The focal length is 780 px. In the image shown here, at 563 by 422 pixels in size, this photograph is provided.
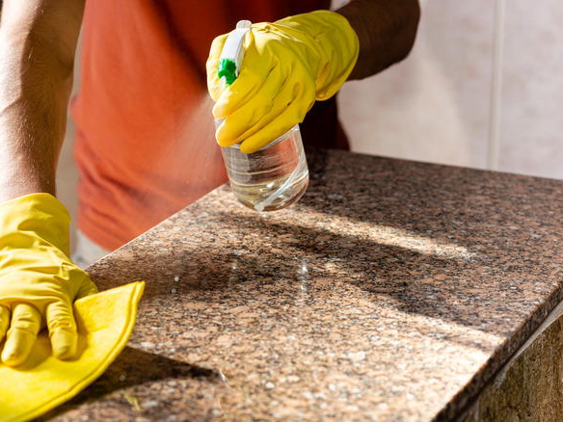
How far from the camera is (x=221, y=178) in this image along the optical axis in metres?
1.34

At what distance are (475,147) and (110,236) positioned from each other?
1004 millimetres

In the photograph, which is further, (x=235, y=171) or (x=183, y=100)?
(x=183, y=100)

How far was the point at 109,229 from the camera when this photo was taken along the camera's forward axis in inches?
55.1

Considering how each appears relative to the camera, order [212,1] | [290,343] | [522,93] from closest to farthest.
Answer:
[290,343], [212,1], [522,93]

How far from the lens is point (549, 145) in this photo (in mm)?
1870

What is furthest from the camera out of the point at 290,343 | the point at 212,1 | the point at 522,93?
the point at 522,93

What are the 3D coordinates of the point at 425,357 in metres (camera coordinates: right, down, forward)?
(0.13, 0.13, 0.71)

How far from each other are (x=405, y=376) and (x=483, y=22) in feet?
4.48

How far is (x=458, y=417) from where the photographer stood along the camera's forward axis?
0.68 metres

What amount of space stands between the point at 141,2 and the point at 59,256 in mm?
628

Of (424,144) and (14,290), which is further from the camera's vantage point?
(424,144)

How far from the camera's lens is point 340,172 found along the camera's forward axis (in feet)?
3.85

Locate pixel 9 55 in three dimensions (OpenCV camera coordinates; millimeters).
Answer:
(-388, -222, 1101)

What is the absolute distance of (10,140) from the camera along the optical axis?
1017mm

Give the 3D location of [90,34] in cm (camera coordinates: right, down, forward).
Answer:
(-36, -33, 147)

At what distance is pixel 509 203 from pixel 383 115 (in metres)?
1.05

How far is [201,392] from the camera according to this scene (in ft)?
2.17

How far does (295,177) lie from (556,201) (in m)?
0.37

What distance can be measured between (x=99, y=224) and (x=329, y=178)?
1.58ft

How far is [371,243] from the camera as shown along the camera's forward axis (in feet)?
3.08

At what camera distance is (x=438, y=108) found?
1997 mm

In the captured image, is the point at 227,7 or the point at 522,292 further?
the point at 227,7
